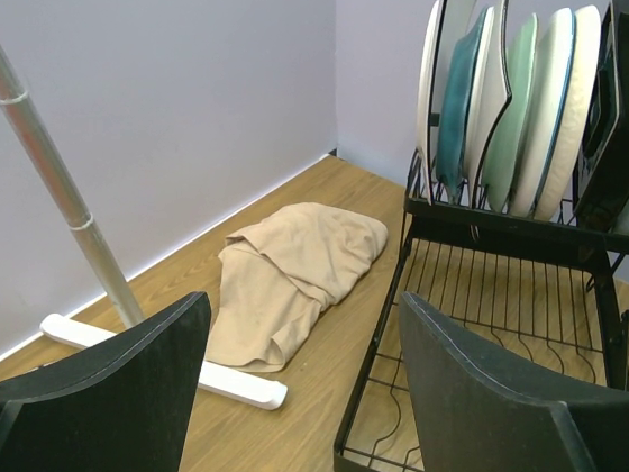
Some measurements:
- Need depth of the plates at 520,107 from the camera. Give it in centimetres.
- Around 35.9 cm
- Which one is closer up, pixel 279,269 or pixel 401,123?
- Pixel 279,269
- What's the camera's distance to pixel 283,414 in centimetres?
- Around 53.0 cm
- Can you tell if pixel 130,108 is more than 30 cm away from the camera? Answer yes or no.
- Yes
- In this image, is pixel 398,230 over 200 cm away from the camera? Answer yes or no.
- No
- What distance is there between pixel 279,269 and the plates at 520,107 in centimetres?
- Around 41.1 cm
